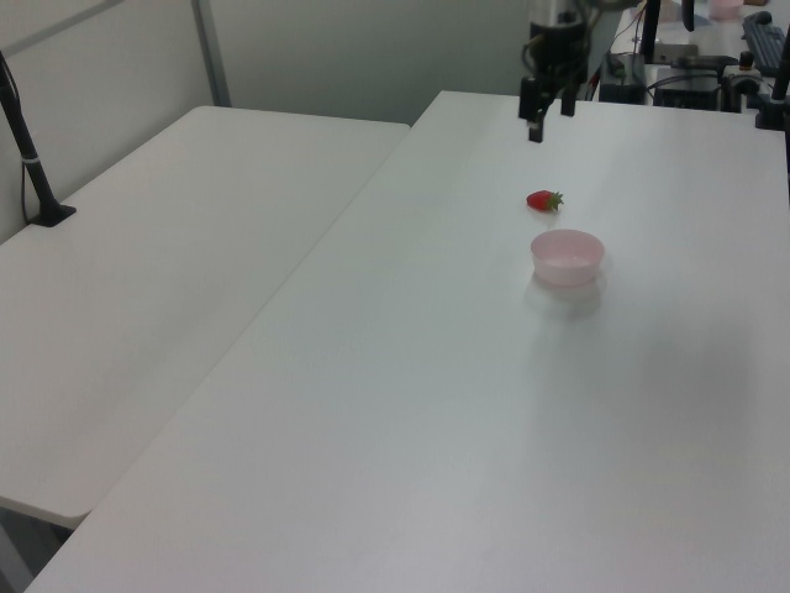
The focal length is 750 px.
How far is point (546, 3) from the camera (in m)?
0.969
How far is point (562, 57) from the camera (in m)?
1.016
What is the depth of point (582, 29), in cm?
100.1
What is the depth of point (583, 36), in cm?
101.3
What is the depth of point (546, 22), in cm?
98.5
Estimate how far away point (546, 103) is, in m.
1.056
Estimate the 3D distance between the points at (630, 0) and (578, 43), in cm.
16.0
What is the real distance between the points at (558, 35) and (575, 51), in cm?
3.7
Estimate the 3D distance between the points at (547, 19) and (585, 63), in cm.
14.9
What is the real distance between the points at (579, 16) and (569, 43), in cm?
3.8
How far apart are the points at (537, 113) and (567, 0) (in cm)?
15.1
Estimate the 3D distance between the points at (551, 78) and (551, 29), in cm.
6.5
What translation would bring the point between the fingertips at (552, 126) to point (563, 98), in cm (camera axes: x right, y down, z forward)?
1.9, -4.6, 1.2
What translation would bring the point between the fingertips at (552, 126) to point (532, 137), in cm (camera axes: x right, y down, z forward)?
-3.6, 2.4, -3.6
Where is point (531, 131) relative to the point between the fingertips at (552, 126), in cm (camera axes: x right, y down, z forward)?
-3.9, 1.6, -4.1
